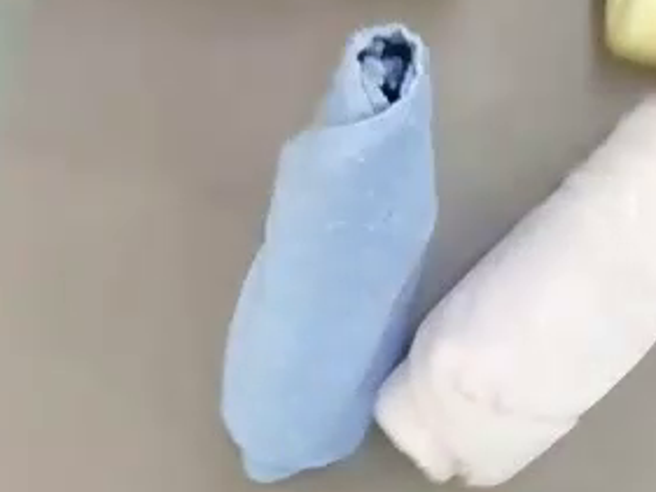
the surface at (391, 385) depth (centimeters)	40.7
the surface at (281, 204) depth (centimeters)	33.1
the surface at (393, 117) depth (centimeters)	27.7
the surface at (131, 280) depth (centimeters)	47.4
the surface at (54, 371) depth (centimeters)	47.6
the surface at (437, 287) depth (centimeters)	46.2
